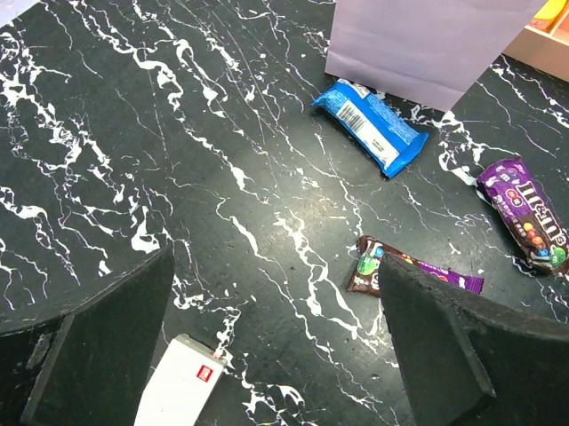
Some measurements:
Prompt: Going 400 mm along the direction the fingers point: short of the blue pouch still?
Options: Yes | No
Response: No

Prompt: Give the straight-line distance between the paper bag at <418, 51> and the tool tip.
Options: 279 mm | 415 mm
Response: 279 mm

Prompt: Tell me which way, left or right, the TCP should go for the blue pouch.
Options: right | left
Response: right

